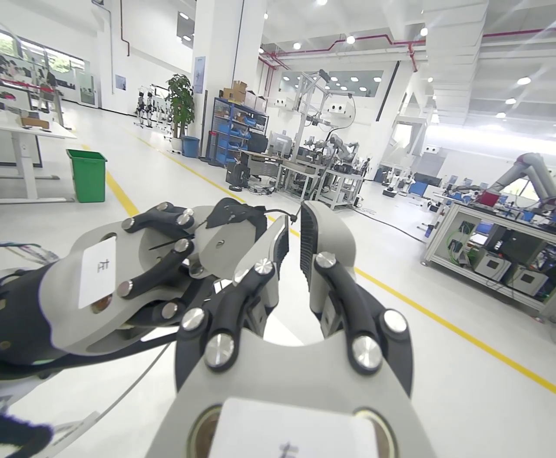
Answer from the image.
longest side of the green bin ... 0.5 m.
